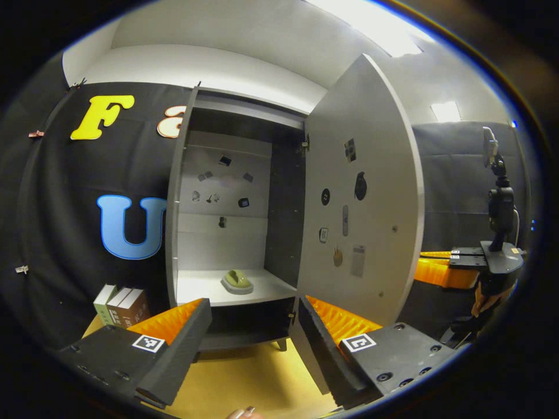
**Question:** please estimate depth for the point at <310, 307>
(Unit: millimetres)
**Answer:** Depth: 127 mm.

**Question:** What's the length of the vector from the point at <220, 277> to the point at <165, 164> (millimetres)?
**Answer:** approx 603 mm

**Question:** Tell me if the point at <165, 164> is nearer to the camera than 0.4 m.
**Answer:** no

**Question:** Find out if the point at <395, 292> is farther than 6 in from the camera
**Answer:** yes

